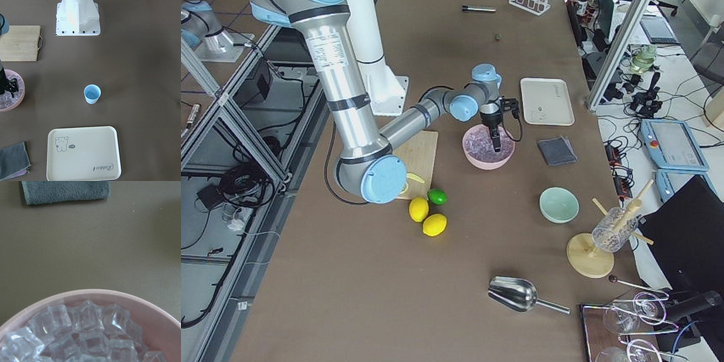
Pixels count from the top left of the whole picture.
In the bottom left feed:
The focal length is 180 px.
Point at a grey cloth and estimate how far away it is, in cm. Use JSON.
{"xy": [66, 189], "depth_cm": 25.1}
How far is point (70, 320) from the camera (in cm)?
15.9
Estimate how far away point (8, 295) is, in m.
0.226
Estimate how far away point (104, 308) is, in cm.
16.6
